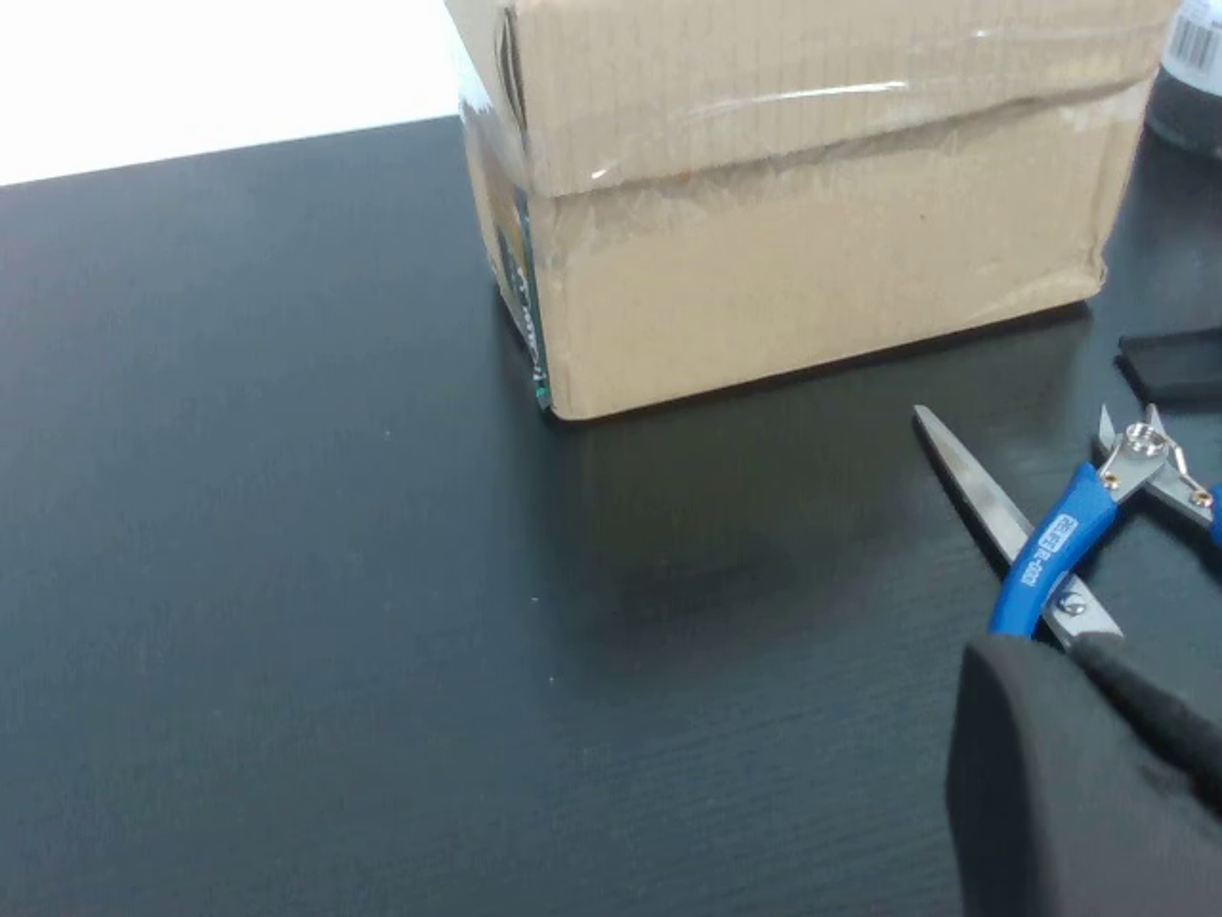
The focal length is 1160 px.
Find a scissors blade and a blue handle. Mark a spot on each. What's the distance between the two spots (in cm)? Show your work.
Scissors blade: pixel (1075, 612), depth ≈ 28.6 cm
Blue handle: pixel (1083, 514), depth ≈ 30.4 cm
Difference in the image plane ≈ 2.5 cm
Depth difference = 30.4 − 28.6 = 1.8 cm
Total distance = √(difference in the image plane² + depth difference²) = √(2.5² + 1.8²) = 3.1 cm
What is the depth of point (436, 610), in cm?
30.9
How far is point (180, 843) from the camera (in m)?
0.260
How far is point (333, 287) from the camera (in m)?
0.438
